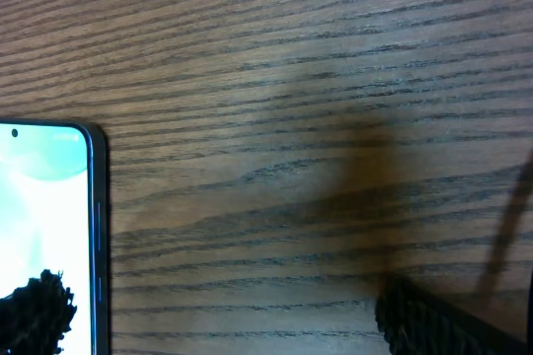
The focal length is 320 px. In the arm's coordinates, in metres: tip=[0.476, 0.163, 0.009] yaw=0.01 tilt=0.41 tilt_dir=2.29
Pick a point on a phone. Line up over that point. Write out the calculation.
Phone: at (31, 163)
Spot straight below the gripper: (246, 270)
Offset right in the picture ~ -0.085 m
Offset up in the picture ~ 0.036 m
Picture right, in the arm's axes = (cos(yaw), sin(yaw)) = (cos(0.01), sin(0.01)) = (1.000, 0.010)
Picture up, in the arm's axes = (-sin(yaw), cos(yaw)) = (-0.010, 1.000)
Move = offset right * picture right + offset up * picture up = -0.085 * (1.000, 0.010) + 0.036 * (-0.010, 1.000) = (-0.085, 0.035) m
New position = tip + move = (0.476, 0.163) + (-0.085, 0.035) = (0.391, 0.198) m
Distance to move = sqrt((-0.085)**2 + 0.035**2) = 0.092 m
Lined up before the move (within 0.02 m)? 0.092 >= 0.02, so no
